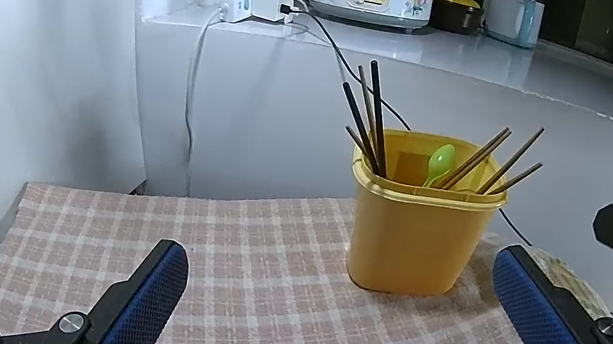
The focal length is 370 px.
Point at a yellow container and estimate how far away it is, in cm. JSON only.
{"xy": [417, 237], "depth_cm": 31.4}
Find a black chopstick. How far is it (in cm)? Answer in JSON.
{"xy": [380, 155], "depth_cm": 33.6}
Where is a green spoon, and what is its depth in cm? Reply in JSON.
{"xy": [440, 164], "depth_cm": 37.9}
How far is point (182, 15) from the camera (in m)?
0.591
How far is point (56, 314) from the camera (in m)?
0.244
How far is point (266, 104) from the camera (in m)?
0.557
